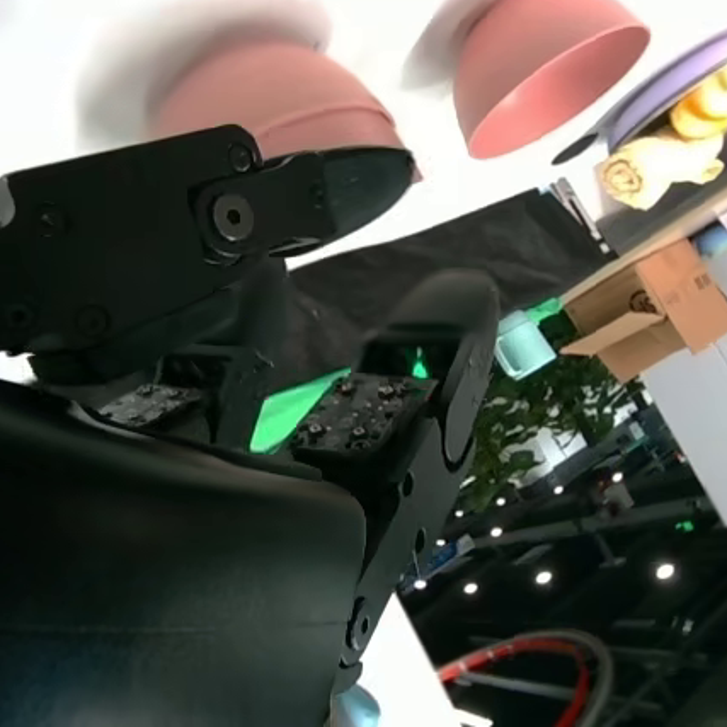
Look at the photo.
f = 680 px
I'd like to know the width of the pink bowl near (557, 41).
A. 24 mm B. 96 mm C. 60 mm D. 38 mm
=> B
Depth reading at the pink bowl near (557, 41)?
A. 168 mm B. 317 mm
=> B
